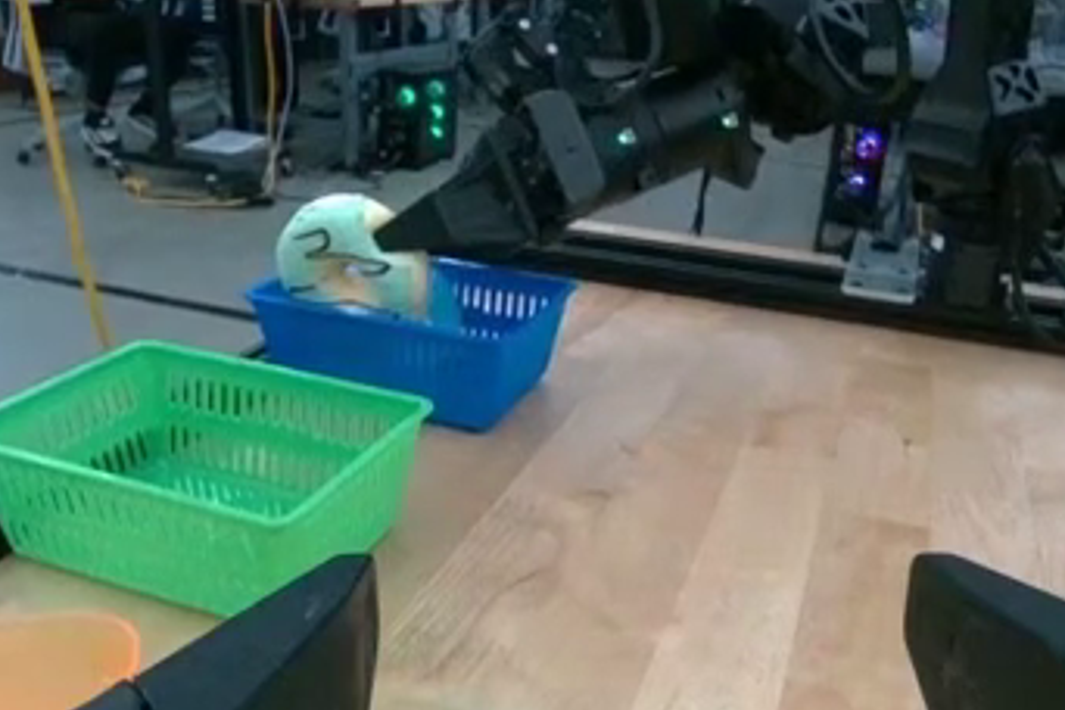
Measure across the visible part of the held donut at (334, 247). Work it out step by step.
Real span ≈ 5.8 cm
Edge pixels: (352, 303), (372, 196)
Apparent span = √((372 - 352)² + (303 - 196)²) = 109 px
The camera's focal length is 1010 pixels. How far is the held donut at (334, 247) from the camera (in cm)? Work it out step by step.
Distance = focal length · real span / apparent span = 1010 · 5.8 / 109 = 53.7 cm
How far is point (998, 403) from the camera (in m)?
0.60
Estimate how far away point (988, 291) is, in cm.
69.3
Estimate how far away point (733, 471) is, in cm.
49.9
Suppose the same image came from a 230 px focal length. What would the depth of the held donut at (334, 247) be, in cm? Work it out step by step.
Distance = focal length · real span / apparent span = 230 · 5.8 / 109 = 12.2 cm
